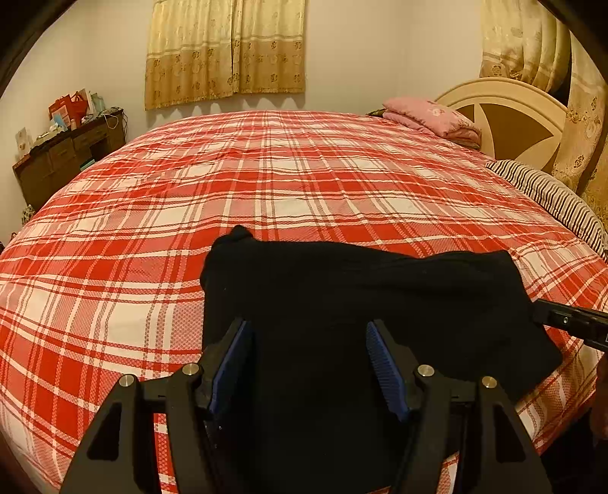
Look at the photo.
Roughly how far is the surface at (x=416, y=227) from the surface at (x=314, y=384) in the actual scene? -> Around 243mm
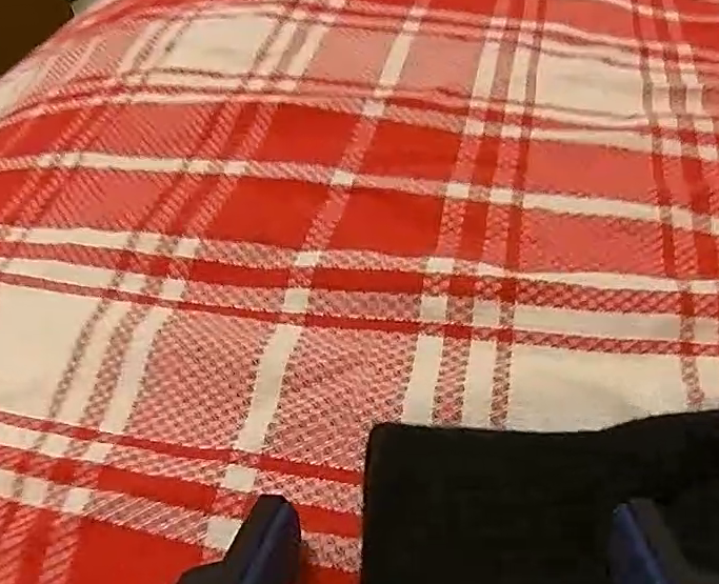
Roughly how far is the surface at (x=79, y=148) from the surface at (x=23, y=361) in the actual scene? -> Around 108mm
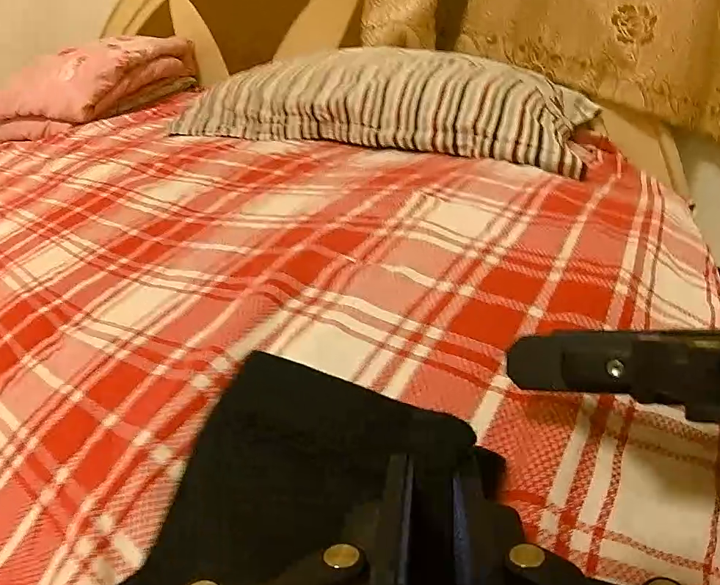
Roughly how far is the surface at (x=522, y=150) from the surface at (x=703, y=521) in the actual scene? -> Around 431mm
